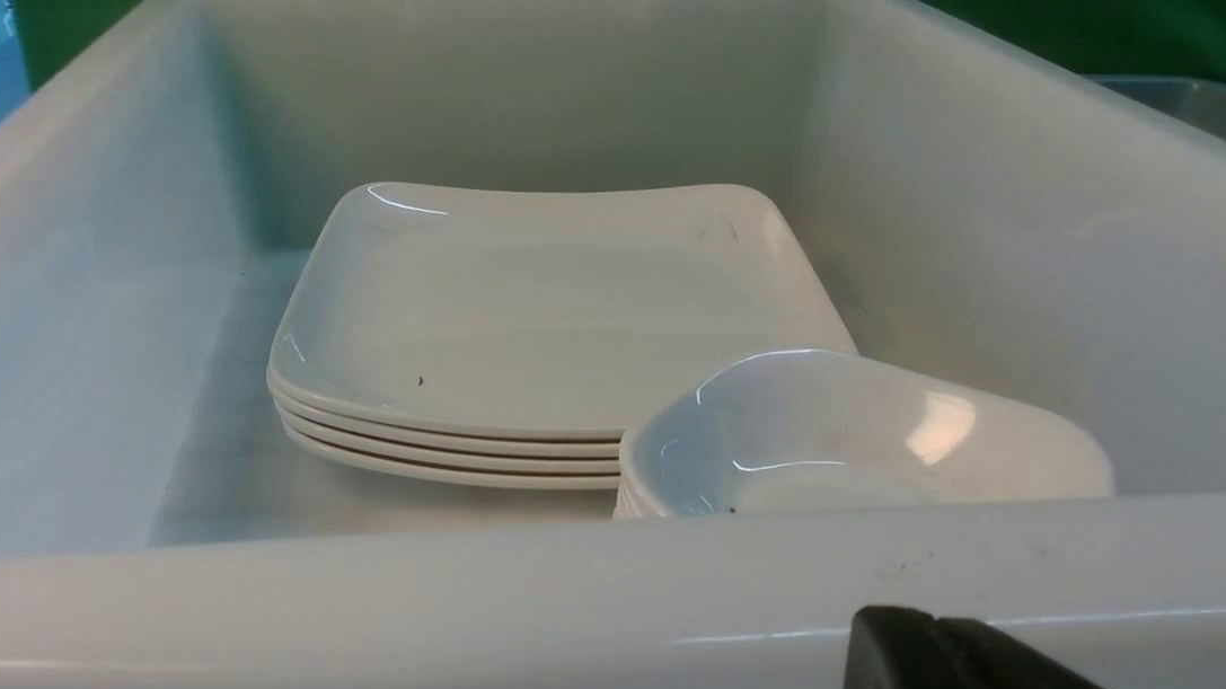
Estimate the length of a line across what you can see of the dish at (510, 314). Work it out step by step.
True size ≈ 24.2 cm
Opposite edges: (287, 311), (836, 313)
Size in pixels = √((836 − 287)² + (313 − 311)²) = 549 px
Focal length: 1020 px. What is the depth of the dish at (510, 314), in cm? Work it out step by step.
Depth = focal length × true size / size in pixels = 1020 × 24.2 / 549 = 45.0 cm
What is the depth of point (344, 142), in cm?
57.9
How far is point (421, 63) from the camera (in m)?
0.558
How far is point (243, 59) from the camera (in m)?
0.549
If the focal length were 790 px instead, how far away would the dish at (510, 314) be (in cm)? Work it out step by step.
Depth = focal length × true size / size in pixels = 790 × 24.2 / 549 = 34.8 cm
